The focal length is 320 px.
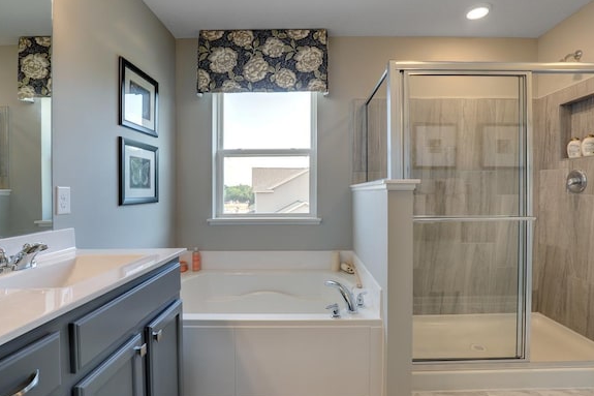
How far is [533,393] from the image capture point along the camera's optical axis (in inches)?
71.1

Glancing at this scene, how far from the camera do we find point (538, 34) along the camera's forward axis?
2.55 m

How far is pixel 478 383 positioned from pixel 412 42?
98.8 inches

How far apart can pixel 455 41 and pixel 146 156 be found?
259 centimetres

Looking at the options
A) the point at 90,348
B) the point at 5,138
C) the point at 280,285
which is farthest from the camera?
the point at 280,285

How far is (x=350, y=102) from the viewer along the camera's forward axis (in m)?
2.61

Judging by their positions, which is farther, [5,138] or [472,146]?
[472,146]

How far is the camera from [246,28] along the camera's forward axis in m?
2.51

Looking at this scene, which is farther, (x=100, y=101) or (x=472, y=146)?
(x=472, y=146)

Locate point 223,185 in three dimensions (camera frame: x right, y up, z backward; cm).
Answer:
(-63, 11, -274)

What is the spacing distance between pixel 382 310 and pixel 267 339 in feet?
2.06

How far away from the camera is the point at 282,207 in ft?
8.88

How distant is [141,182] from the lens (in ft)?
6.88

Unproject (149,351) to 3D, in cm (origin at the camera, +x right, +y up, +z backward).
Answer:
(-55, -57, -119)

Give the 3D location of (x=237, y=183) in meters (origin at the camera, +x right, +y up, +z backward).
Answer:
(-0.51, 0.12, -2.74)

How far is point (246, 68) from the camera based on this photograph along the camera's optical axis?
8.31ft

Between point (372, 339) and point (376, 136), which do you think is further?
point (376, 136)

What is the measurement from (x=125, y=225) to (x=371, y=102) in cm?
193

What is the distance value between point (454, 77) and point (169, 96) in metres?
2.09

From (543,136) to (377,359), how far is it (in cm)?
223

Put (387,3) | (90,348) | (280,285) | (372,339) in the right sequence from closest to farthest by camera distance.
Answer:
(90,348) → (372,339) → (387,3) → (280,285)

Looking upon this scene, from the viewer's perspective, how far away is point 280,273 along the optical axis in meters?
2.56

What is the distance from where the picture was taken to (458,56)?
260 centimetres
